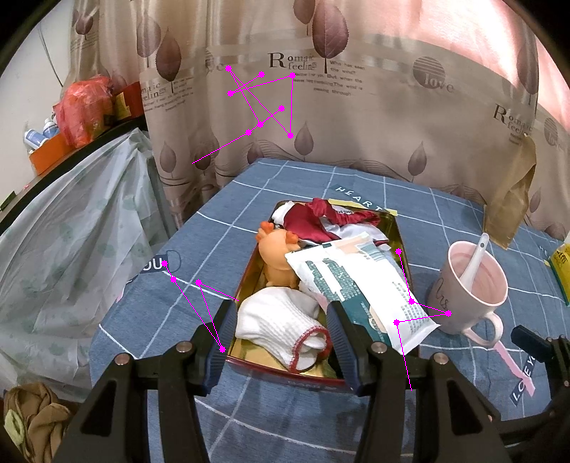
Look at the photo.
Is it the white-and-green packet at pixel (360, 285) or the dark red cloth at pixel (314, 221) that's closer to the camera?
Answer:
The white-and-green packet
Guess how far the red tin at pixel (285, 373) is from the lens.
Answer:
5.8 inches
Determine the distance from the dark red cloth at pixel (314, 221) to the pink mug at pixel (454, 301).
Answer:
7.0 inches
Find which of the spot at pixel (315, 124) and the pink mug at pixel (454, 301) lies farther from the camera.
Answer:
The spot at pixel (315, 124)
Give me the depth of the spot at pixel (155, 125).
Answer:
17.4 inches
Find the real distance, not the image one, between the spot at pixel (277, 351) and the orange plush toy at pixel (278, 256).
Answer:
3.8 inches
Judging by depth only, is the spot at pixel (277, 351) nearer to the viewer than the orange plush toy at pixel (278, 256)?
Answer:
Yes
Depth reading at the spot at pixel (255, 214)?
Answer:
15.0 inches
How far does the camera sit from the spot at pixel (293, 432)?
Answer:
5.6 inches
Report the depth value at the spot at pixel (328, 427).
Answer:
5.6 inches
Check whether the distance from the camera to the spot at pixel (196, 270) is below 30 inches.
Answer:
Yes
